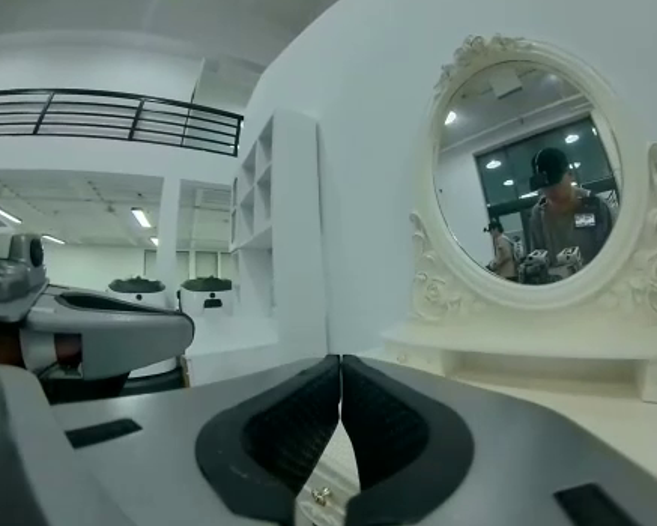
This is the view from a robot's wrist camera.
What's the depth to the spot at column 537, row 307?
Approximately 0.359 metres.
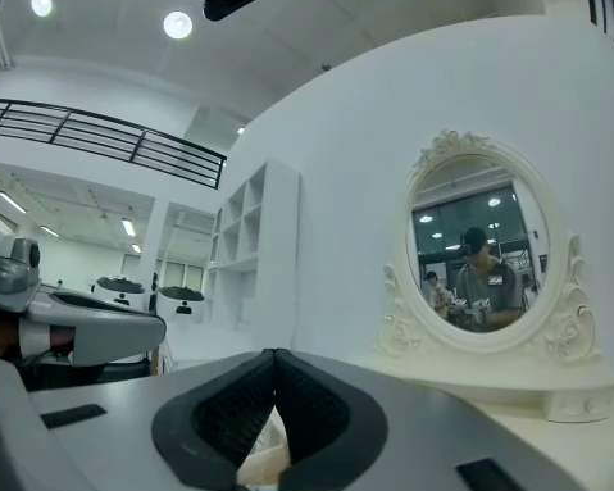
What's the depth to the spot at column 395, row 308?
Approximately 0.633 metres.
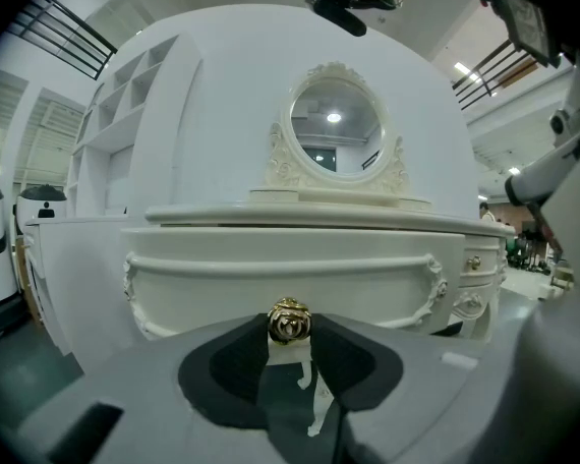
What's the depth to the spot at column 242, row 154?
Approximately 0.653 metres.
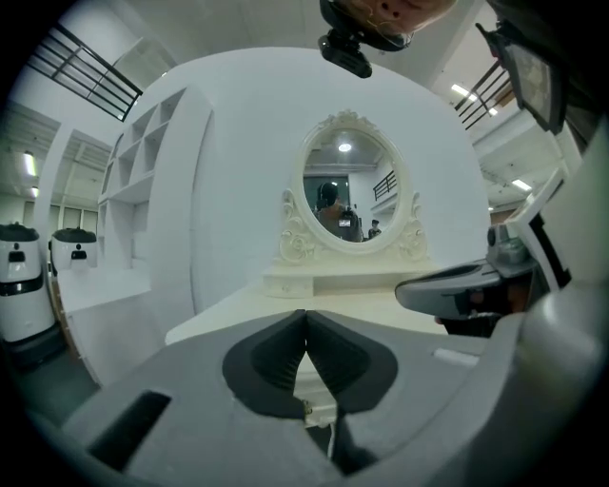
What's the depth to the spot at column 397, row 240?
Approximately 0.562 metres.
